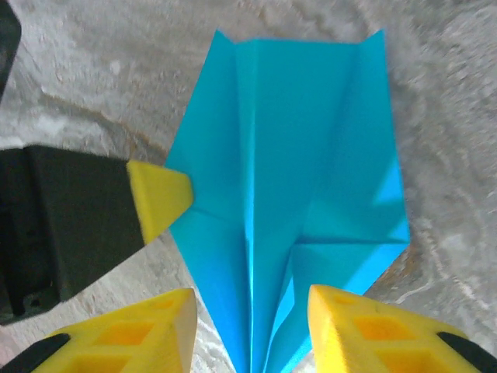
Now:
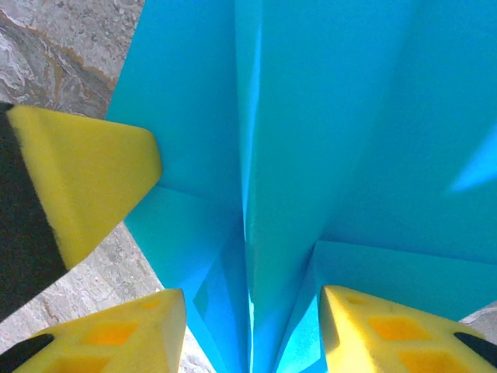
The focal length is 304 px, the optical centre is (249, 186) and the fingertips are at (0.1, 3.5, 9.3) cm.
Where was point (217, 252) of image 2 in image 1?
[227, 254]
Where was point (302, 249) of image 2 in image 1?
[285, 246]
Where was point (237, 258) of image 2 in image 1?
[241, 257]
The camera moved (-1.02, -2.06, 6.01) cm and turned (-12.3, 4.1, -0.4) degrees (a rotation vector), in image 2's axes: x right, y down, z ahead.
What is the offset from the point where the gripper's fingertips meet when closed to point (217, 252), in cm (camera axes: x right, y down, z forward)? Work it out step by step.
In image 1: (227, 254)
Lens distortion: small
Corrected for the turn = (227, 254) rotated by (12.3, -4.1, 0.4) degrees = (205, 188)
Parallax in y = 188 - 252 = -64 px
Pixels from centre = 188 - 186 = 2 px
Depth = (focal length * move down - pixels from centre * move ahead) / parallax = (304 * (-2.06) - 2 * 6.01) / (-64) = (-626.24 - 12.02) / (-64) = -638.26 / (-64) = 10.0 cm
Right of the camera = (x - centre x) * depth / focal length = (217 - 249) * 10.0 / 304 = -1.1 cm
Down from the camera = (y - centre y) * depth / focal length = (252 - 186) * 10.0 / 304 = 2.2 cm
Offset = (right, down, depth) - fingertips = (-1.1, 2.2, 10.0) - (0.1, 3.5, 9.3) = (-1.2, -1.3, 0.7) cm
If I closed now, would that point be between the fingertips? maybe
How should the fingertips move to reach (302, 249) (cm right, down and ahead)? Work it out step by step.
In image 1: (285, 246)
Lens distortion: small
Corrected for the turn = (285, 246) rotated by (12.3, -4.1, 0.4) degrees = (262, 180)
Parallax in y = 180 - 249 = -69 px
Pixels from centre = 180 - 186 = -6 px
Depth = (focal length * move down - pixels from centre * move ahead) / parallax = (304 * (-2.06) - (-6) * 6.01) / (-69) = (-626.24 - (-36.06)) / (-69) = -590.18 / (-69) = 8.6 cm
Right of the camera = (x - centre x) * depth / focal length = (302 - 249) * 8.6 / 304 = 1.5 cm
Down from the camera = (y - centre y) * depth / focal length = (249 - 186) * 8.6 / 304 = 1.8 cm
Offset = (right, down, depth) - fingertips = (1.5, 1.8, 8.6) - (0.1, 3.5, 9.3) = (1.4, -1.7, -0.7) cm
If I closed now, would that point be between the fingertips? no
